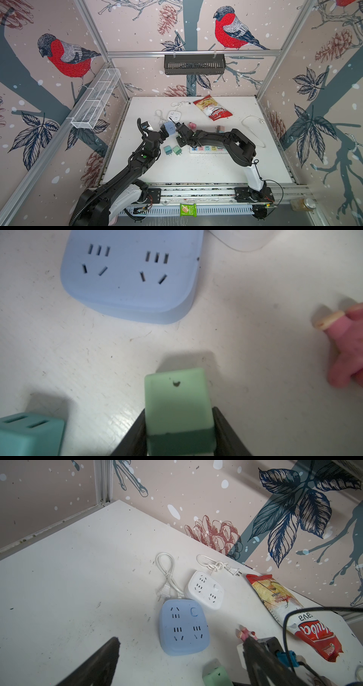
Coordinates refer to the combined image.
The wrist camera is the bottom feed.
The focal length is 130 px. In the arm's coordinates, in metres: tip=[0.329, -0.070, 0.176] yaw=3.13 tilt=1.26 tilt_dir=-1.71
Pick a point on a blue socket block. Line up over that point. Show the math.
Blue socket block: pixel (182, 628)
Where the gripper would land: (139, 675)
Error right in the picture ≈ 0.062 m
Error up in the picture ≈ 0.067 m
Picture right, in the arm's axes = (cos(yaw), sin(yaw)) = (cos(3.13), sin(3.13)) = (-1.000, 0.012)
Picture up, in the arm's axes = (-sin(yaw), cos(yaw)) = (-0.012, -1.000)
Move = error right × picture right + error up × picture up = 0.062 × (-1.000, 0.012) + 0.067 × (-0.012, -1.000) = (-0.063, -0.066) m
New position = tip + move = (0.329, -0.070) + (-0.063, -0.066) = (0.266, -0.136) m
Distance to move = √((-0.063)² + (-0.066)²) = 0.091 m
Lined up before moving (within 0.02 m)? 0.091 ≥ 0.02, so no
